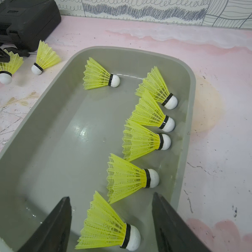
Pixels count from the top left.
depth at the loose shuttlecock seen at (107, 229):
17 cm.
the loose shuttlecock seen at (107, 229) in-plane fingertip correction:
Left 0 cm, down 10 cm.
